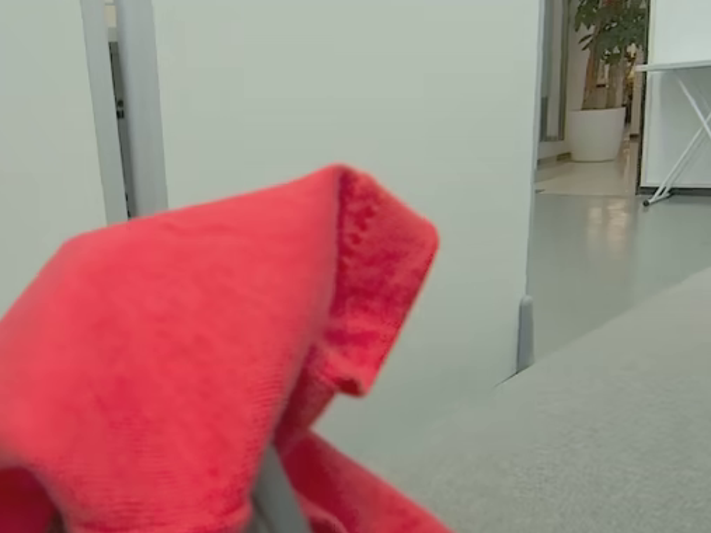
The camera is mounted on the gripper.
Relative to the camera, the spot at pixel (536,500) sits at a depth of 0.5 m.
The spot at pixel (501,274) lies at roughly 1.4 m from the camera.
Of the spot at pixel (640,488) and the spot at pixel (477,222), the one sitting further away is the spot at pixel (477,222).
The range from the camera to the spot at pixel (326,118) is 1.0 m.
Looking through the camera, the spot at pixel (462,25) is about 1.2 m away.
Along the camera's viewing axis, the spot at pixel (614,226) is 3.7 m out.
